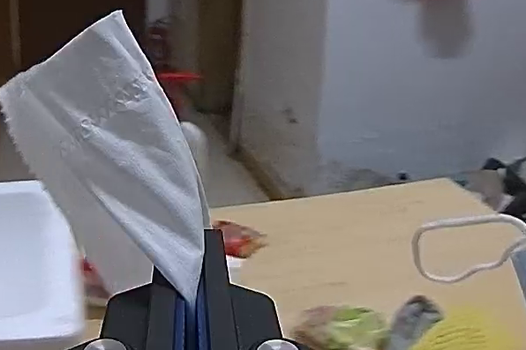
1. Would the white tissue seen at (92, 122) make it through a 10 mm-wide passage? True or false?
False.
2. how long is the thing, the white tissue seen at (92, 122)
Use mm.
Best guess, 55 mm.
